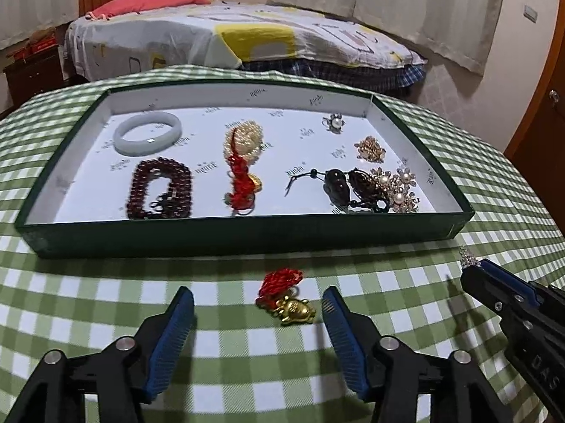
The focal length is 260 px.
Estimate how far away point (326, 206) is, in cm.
19.0
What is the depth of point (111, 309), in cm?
12.4
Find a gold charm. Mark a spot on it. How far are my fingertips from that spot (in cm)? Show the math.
Where the fingertips would meet: at (258, 295), depth ≈ 13.1 cm
Gold charm: at (292, 310), depth ≈ 13.1 cm
Ahead = object depth - fingertip depth = 13.1 - 13.1 = 0.0 cm
Right of the fingertips ≈ 1.8 cm
Down from the fingertips ≈ 0.8 cm
Distance = √(ahead² + right² + down²) = √(0.0² + 1.8² + 0.8²) = 2.0 cm
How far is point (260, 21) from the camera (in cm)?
53.4
